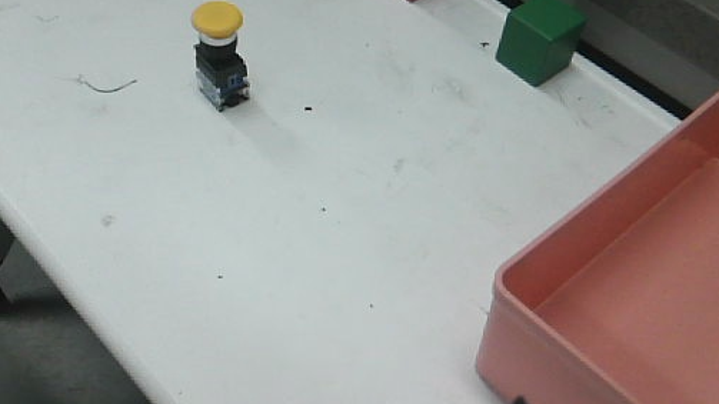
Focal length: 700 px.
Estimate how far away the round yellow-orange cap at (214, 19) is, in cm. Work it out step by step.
Real size ≈ 3.6 cm
Edges: (192, 19), (242, 19)
Size in the image = 242 - 192 = 50 px
Depth = focal length · real size / size in the image = 700 · 3.6 / 50 = 50.4 cm
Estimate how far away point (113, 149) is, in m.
0.543
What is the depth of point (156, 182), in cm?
52.9
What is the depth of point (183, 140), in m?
0.554
